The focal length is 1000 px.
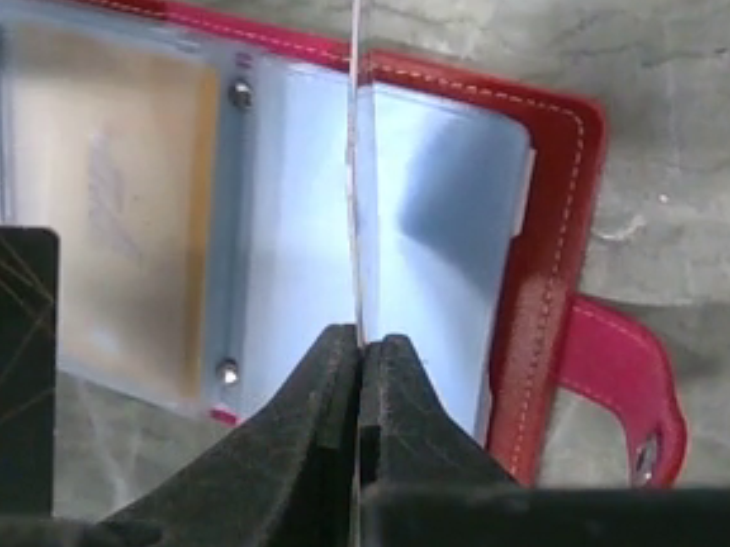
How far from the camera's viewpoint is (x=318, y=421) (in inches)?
4.12

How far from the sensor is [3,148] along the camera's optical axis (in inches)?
9.63

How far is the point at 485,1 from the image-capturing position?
18.8 centimetres

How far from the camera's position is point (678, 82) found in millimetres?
178

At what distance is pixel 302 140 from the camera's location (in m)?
0.212

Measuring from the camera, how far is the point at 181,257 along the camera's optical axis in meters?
0.233

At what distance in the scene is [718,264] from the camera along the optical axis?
18.7cm

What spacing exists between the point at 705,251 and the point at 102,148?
0.135 meters

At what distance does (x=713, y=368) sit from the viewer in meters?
0.196

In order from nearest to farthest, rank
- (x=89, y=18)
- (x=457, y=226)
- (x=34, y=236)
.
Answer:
(x=34, y=236)
(x=457, y=226)
(x=89, y=18)

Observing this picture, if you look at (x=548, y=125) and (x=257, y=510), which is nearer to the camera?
(x=257, y=510)

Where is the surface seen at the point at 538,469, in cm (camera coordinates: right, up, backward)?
(3.9, -4.3, -22.1)

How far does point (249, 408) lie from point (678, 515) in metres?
0.221

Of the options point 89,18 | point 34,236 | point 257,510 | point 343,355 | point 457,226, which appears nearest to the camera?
point 257,510

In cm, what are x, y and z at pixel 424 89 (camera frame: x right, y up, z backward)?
(1.2, 3.7, -19.8)

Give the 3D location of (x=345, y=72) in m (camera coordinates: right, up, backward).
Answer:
(-0.004, 0.041, -0.203)

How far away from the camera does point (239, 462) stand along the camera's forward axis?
9.4cm

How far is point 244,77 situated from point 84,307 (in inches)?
3.02

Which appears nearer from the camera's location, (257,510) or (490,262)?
(257,510)

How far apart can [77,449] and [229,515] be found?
229mm

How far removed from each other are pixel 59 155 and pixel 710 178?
0.147 metres

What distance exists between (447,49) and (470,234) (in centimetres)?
3.7

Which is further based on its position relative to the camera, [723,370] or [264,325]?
[264,325]
